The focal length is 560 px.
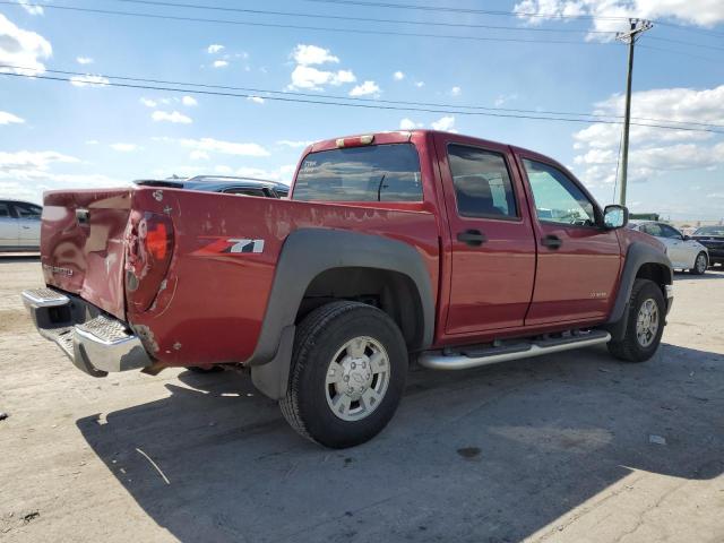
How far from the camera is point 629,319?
5582 mm

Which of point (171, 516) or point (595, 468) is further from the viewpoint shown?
point (595, 468)

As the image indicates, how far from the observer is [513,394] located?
4.59 metres

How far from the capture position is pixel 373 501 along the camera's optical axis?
2.79 meters

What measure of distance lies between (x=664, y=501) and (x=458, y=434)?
1.22 meters

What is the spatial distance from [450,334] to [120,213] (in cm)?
227

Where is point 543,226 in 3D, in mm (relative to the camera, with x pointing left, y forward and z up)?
(-1455, 4504, 358)

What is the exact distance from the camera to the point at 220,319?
284 centimetres

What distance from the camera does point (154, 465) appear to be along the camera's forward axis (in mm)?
3141

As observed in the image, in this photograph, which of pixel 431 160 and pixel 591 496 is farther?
pixel 431 160

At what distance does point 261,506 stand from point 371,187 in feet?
8.02

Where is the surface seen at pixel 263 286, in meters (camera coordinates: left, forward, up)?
(0.52, 2.93, -0.08)

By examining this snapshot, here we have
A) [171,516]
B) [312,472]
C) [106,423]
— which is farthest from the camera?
[106,423]

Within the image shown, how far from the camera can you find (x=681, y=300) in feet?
34.7

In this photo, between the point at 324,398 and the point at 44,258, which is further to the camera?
the point at 44,258

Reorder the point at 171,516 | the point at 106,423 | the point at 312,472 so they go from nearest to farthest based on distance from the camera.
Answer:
the point at 171,516 < the point at 312,472 < the point at 106,423

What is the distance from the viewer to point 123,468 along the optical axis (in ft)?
10.2

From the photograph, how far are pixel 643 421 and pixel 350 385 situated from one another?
2.24m

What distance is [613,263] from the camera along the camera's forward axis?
5.22 metres

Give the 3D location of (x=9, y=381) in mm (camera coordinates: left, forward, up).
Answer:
(2824, 4504, -884)

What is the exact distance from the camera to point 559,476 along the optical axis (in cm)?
312

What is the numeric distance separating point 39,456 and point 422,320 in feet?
7.92

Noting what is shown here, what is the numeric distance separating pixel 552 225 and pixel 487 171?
2.56 ft
